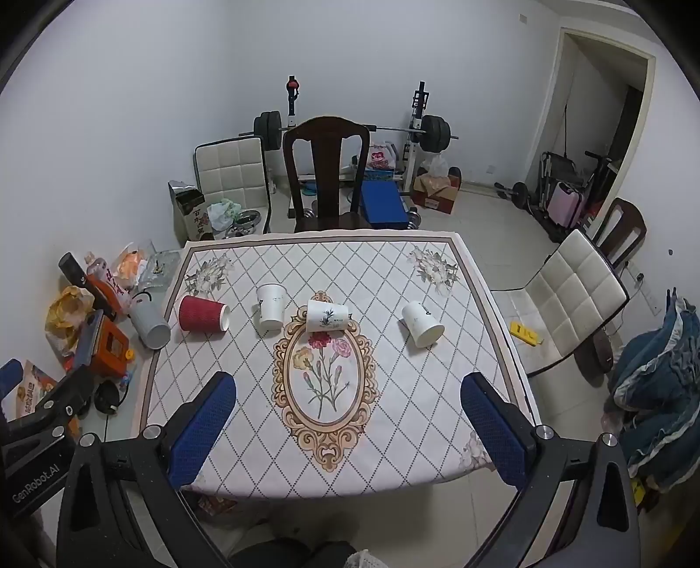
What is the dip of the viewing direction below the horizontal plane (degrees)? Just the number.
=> 49
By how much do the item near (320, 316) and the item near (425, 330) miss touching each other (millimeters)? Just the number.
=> 122
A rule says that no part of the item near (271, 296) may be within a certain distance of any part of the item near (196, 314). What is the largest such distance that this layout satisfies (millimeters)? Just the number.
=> 73
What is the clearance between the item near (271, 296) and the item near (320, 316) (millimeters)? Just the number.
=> 54
